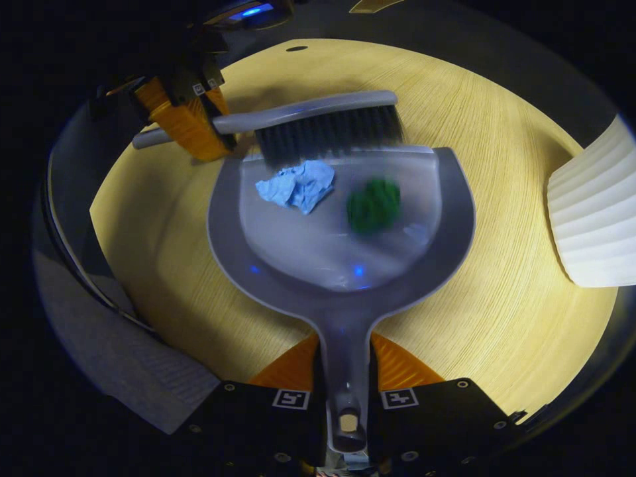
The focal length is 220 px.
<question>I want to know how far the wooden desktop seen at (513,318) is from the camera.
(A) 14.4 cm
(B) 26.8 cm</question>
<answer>(A)</answer>
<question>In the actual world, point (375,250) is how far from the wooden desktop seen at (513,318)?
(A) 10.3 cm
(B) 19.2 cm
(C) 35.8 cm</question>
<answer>(B)</answer>
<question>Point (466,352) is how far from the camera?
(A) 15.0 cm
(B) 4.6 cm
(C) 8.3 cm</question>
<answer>(A)</answer>
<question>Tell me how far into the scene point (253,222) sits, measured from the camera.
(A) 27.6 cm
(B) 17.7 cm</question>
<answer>(B)</answer>
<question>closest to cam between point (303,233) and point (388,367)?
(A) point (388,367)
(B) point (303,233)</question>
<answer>(A)</answer>
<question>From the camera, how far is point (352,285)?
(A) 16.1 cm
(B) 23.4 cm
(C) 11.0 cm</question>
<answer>(A)</answer>
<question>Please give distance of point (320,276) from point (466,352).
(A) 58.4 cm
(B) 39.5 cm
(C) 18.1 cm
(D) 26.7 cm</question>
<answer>(C)</answer>
